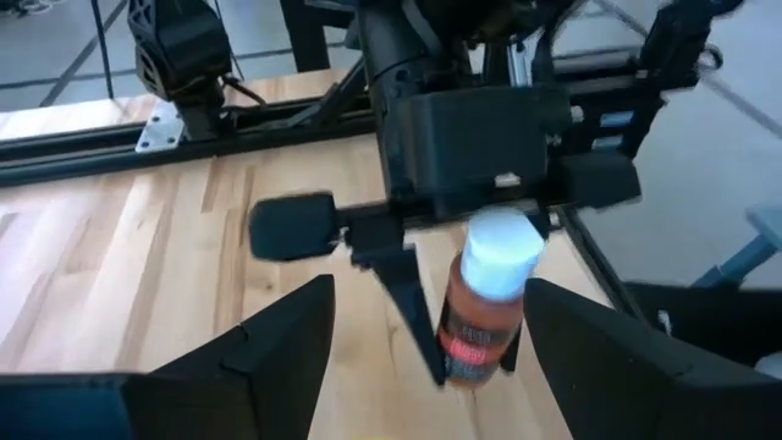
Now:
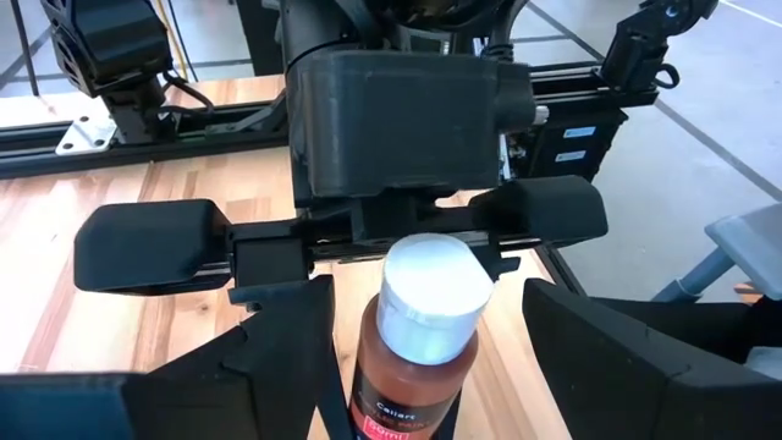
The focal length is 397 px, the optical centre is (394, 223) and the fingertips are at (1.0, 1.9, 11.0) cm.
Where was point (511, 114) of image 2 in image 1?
[553, 122]
